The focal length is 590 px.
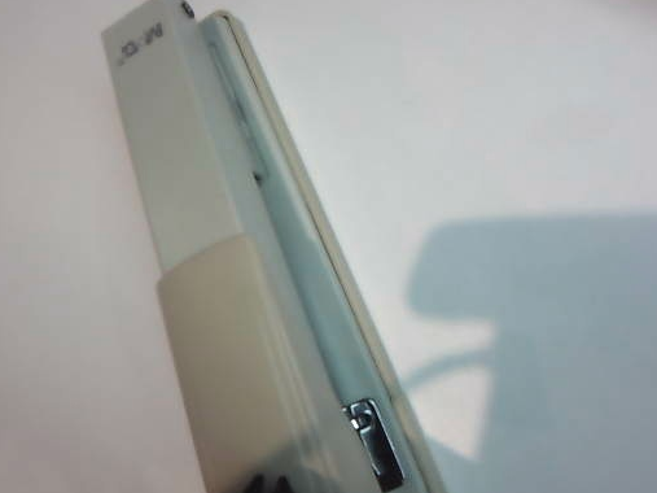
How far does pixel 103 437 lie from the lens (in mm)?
178

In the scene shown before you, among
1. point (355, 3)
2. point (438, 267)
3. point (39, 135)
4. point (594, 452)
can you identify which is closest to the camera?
point (594, 452)

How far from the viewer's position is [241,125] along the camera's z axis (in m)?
0.168

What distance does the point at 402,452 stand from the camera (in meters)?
0.140

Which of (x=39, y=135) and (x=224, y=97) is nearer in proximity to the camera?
(x=224, y=97)

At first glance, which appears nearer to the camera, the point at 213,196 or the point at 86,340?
the point at 213,196

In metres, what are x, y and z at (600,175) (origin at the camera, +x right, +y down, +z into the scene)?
(0.065, -0.017, 0.142)

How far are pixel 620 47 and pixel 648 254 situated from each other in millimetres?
52

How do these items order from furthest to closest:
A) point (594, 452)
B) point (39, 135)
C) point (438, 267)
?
point (39, 135)
point (438, 267)
point (594, 452)

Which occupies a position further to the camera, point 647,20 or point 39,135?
point 39,135

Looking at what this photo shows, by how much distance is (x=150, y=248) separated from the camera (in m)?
0.185

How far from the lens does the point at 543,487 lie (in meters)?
0.134

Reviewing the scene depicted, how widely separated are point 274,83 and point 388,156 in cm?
4.5

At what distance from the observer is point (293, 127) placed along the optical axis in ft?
0.574

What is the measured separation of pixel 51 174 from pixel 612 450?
19.0 cm

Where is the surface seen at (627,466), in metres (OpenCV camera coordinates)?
(0.065, 0.048, 0.129)

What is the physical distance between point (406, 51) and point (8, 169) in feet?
0.484

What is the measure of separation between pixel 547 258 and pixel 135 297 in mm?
121

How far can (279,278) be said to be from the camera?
127mm

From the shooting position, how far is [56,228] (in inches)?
7.89

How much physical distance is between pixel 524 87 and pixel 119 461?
0.155m

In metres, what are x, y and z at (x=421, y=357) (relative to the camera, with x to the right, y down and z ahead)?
(0.024, 0.028, 0.149)

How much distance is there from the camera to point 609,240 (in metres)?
0.139
